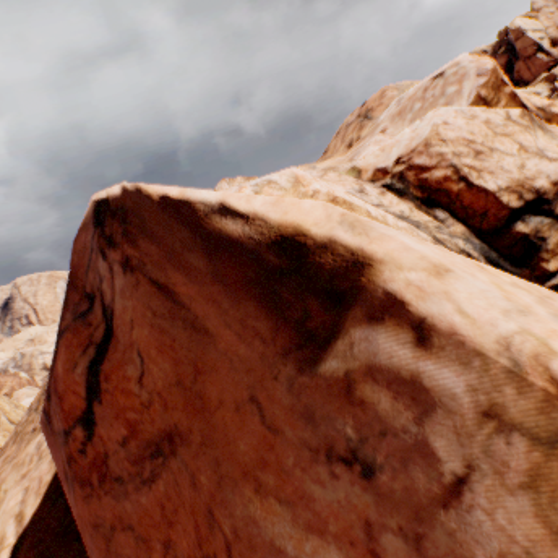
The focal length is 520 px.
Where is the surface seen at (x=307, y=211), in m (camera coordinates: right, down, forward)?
(0.25, -0.59, 4.65)

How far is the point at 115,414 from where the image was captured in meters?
6.69

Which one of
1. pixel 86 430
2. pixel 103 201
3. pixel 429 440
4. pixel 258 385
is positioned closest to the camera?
pixel 429 440

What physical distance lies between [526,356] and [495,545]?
137cm

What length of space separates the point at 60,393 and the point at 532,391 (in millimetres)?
6665

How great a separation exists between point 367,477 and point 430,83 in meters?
22.1

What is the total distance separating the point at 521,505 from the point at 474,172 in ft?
46.6

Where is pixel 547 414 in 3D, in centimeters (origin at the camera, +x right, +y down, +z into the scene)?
(181, 92, 347)

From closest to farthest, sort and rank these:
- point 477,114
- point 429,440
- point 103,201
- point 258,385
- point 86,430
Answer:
point 429,440 → point 258,385 → point 103,201 → point 86,430 → point 477,114

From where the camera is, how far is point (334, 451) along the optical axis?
4311 mm

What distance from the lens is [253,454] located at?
4.93 m

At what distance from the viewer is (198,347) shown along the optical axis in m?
5.41

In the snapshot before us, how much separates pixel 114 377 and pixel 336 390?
345cm

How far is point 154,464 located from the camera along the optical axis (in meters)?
6.33

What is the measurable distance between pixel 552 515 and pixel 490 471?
45cm

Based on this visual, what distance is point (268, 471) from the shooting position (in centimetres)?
481

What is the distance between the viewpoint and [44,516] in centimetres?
1085

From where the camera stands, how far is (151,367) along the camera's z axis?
5.94 metres

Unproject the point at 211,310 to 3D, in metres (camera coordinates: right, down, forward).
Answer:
(-0.68, 0.33, 5.20)

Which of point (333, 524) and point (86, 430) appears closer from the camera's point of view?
point (333, 524)

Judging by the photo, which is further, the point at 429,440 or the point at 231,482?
the point at 231,482

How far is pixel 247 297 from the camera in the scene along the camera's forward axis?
192 inches
